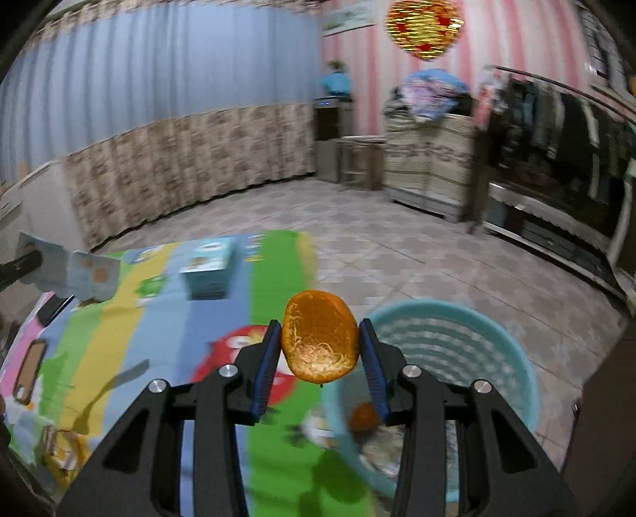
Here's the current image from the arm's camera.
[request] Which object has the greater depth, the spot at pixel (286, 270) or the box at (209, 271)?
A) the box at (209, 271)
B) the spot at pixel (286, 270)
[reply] B
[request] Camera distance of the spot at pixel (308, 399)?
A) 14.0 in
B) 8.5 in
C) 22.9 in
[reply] B
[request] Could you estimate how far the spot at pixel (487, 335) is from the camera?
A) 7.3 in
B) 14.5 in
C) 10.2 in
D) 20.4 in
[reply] C
